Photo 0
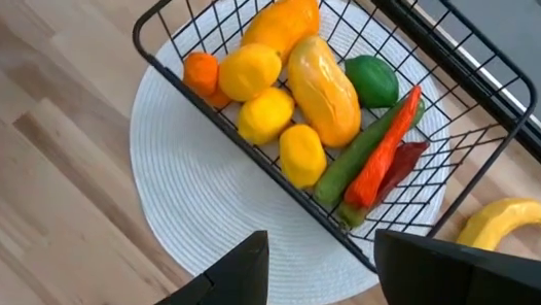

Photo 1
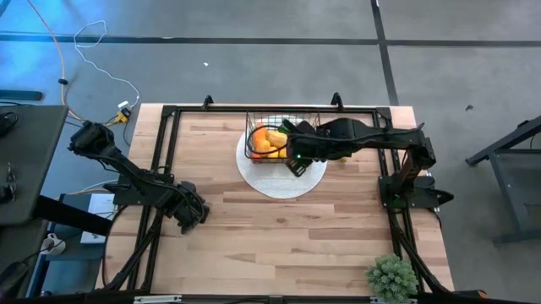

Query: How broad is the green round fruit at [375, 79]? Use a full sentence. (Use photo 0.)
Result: To grasp the green round fruit at [375, 79], the gripper must open about 4.6 centimeters.
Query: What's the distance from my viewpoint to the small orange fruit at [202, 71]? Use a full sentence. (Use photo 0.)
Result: The scene depth at the small orange fruit at [202, 71] is 31.2 centimeters.
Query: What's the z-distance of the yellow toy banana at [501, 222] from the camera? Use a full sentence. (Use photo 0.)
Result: Seen from the camera, the yellow toy banana at [501, 222] lies at a depth of 36.9 centimeters.
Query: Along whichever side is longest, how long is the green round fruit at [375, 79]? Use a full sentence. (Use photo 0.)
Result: The maximum extent of the green round fruit at [375, 79] is roughly 6.4 centimeters.
